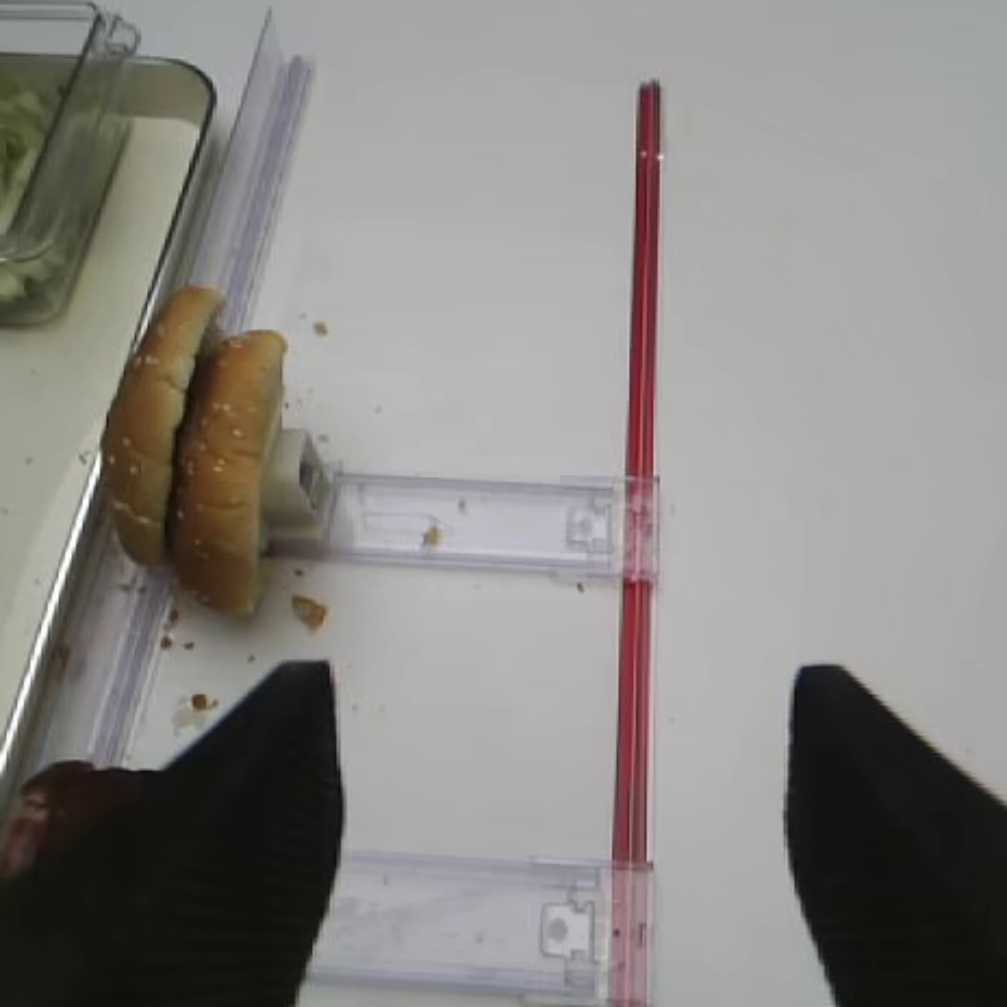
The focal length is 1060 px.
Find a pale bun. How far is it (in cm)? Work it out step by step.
Pixel: (142, 419)
Endpoints: (124, 549), (180, 290)
Size in the image = sqrt((180 - 124)**2 + (549 - 290)**2) = 265 px
Physical size ~ 7.8 cm
Distance = focal length * physical size / size in the image = 1060 * 7.8 / 265 = 31.2 cm
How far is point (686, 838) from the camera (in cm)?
32.2
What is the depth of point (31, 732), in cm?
33.0
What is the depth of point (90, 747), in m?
0.334
